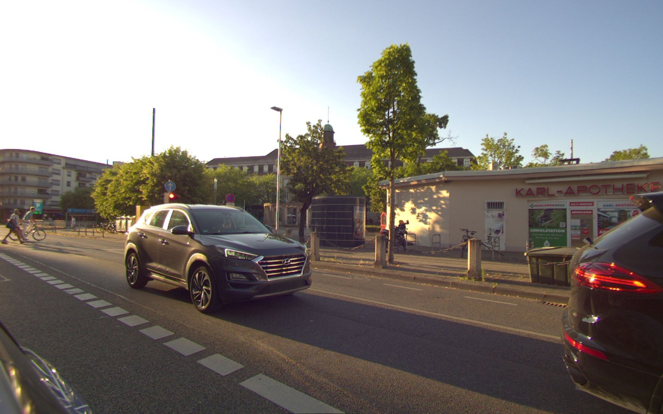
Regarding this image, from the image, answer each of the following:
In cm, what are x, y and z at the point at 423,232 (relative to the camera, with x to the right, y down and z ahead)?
(561, 150, 1995)

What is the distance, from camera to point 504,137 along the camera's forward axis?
33.1 m

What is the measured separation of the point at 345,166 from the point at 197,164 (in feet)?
48.0

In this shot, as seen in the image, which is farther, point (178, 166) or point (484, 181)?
point (178, 166)

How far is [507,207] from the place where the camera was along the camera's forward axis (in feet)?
56.5

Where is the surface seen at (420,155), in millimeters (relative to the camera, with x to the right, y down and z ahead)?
(3221, -1676, 11847)

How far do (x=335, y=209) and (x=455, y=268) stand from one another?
8508 mm

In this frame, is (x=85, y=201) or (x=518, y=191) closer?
(x=518, y=191)

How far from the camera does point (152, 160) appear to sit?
92.9ft

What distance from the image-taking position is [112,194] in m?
35.2

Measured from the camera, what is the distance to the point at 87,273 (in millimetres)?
8632

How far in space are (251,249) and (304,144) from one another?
1843 centimetres

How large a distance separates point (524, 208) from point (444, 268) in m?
8.72

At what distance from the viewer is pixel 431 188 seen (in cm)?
1953

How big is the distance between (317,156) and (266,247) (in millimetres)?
16377

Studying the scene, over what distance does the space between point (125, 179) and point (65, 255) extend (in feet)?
69.0

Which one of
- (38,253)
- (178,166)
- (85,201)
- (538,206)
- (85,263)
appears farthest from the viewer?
(85,201)

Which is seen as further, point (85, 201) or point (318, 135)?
point (85, 201)

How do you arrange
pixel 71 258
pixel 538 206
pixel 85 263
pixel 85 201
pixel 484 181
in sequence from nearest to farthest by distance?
pixel 85 263 < pixel 71 258 < pixel 538 206 < pixel 484 181 < pixel 85 201

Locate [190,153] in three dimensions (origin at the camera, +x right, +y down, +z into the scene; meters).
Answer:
(-12.15, -4.54, 30.77)

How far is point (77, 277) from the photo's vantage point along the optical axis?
8106mm

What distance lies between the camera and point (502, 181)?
57.1 feet

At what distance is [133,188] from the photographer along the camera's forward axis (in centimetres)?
3148
